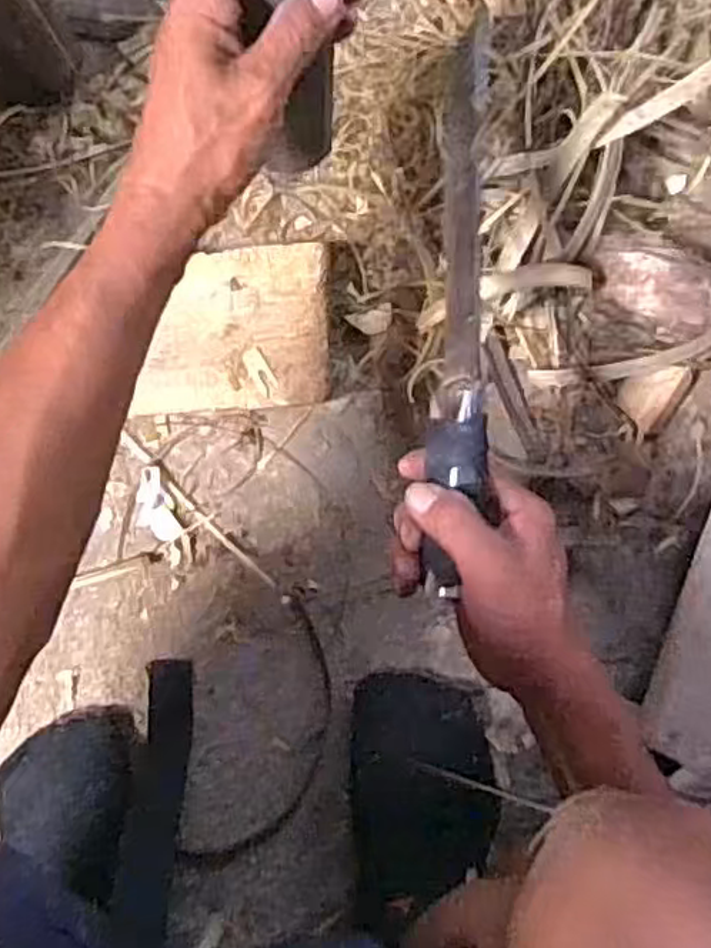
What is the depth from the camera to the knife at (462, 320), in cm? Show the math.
Edge pixels: (477, 15), (455, 597)
Physical size parallel to the image plane: about 32.6 cm
Apparent size = sqrt((477 - 455)^2 + (597 - 15)^2) = 582 px
Focal length: about 900 px
Distance from the camera = focal length * physical size / apparent size = 900 * 32.6 / 582 = 50.4 cm
